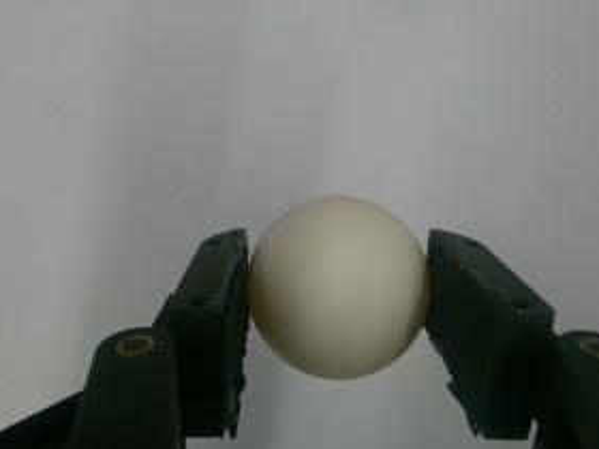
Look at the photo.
**Question:** Between the surface at column 300, row 116 and the cream-white ball at column 336, row 287, which is at greater depth?
(1) the surface at column 300, row 116
(2) the cream-white ball at column 336, row 287
**Answer:** (1) the surface at column 300, row 116

**Question:** Need depth of the surface at column 289, row 39 from the camera.
(1) 24.1 centimetres
(2) 40.3 centimetres
(3) 67.3 centimetres
(4) 112.3 centimetres
**Answer:** (1) 24.1 centimetres

**Question:** what is distance of the surface at column 486, row 135 to the camera
(1) 13.2 centimetres
(2) 22.5 centimetres
(3) 38.6 centimetres
(4) 7.7 centimetres
**Answer:** (2) 22.5 centimetres

**Question:** Out of the surface at column 300, row 355 and the surface at column 443, row 75, which one is the farther away?
(1) the surface at column 443, row 75
(2) the surface at column 300, row 355
**Answer:** (1) the surface at column 443, row 75

**Question:** Please estimate how far the cream-white ball at column 336, row 287 lies from the surface at column 300, row 116.
(1) 17.1 centimetres
(2) 37.2 centimetres
**Answer:** (1) 17.1 centimetres

**Question:** Give me the depth of the surface at column 306, row 99.
(1) 51.2 centimetres
(2) 23.8 centimetres
**Answer:** (2) 23.8 centimetres

**Question:** Quick one: depth of the surface at column 416, row 349?
(1) 22.1 centimetres
(2) 14.1 centimetres
**Answer:** (1) 22.1 centimetres

**Question:** Could you tell me how far apart the surface at column 306, row 99 and the surface at column 416, row 349 really are?
(1) 3.0 centimetres
(2) 6.4 centimetres
(3) 13.5 centimetres
(4) 1.4 centimetres
**Answer:** (3) 13.5 centimetres

